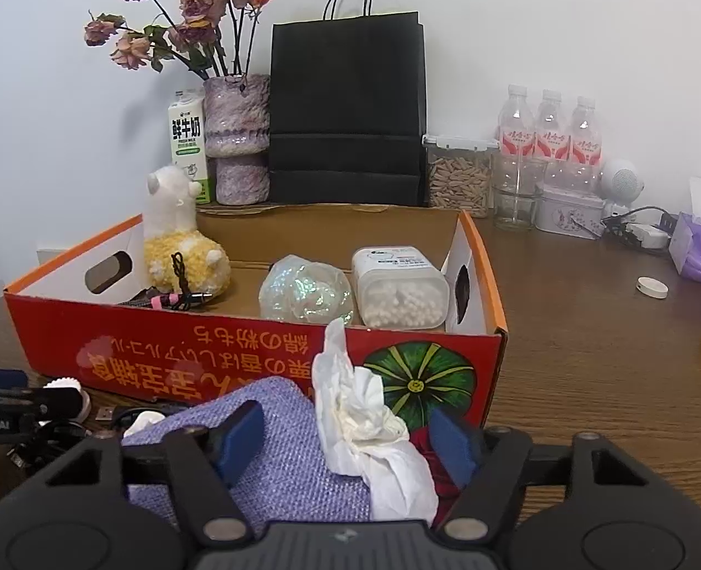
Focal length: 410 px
(1) Is the spot at pixel <293, 1> out past 50 in from the camera?
1: No
2: Yes
Solution: 1
(2) What distance separates the cloth @ <286, 460> from the camera?
1: 3.6 in
2: 5.9 in
Solution: 2
(3) Tell me how far into the scene the spot at pixel <7, 210> sits, measured from the camera.
1: 43.1 in
2: 23.2 in
3: 80.0 in
Solution: 1
(4) So how far is the cloth @ <286, 460> from the spot at pixel <7, 210>?
1: 194.4 in
2: 62.6 in
3: 110.3 in
Solution: 2
(5) Along the viewing direction, how far away is the spot at pixel <248, 294>?
1: 9.9 in
2: 14.7 in
Solution: 2
